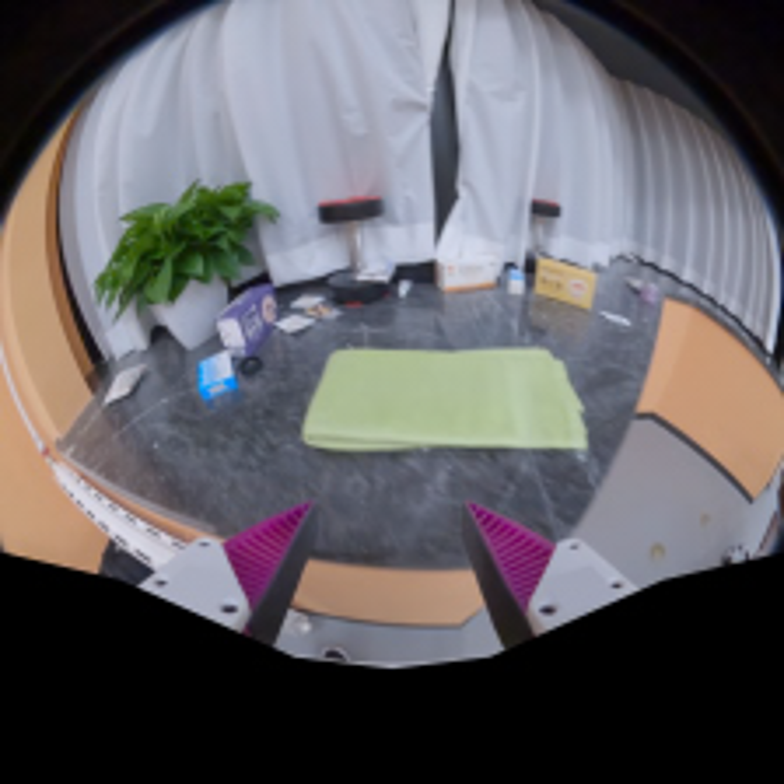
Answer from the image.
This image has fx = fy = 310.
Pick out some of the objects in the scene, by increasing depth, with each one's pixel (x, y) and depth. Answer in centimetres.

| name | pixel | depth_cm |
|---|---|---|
| green folded towel | [365, 400] | 43.2 |
| green potted plant | [176, 260] | 46.6 |
| blue small box | [215, 376] | 49.4 |
| black round object | [250, 365] | 54.9 |
| purple box | [246, 323] | 56.5 |
| black round object | [334, 211] | 60.3 |
| white small packet | [295, 323] | 68.0 |
| yellow box | [554, 278] | 70.7 |
| stool | [348, 288] | 71.7 |
| black round object | [344, 288] | 71.9 |
| black round object | [540, 208] | 77.1 |
| stool | [540, 208] | 77.1 |
| white orange box | [467, 274] | 77.4 |

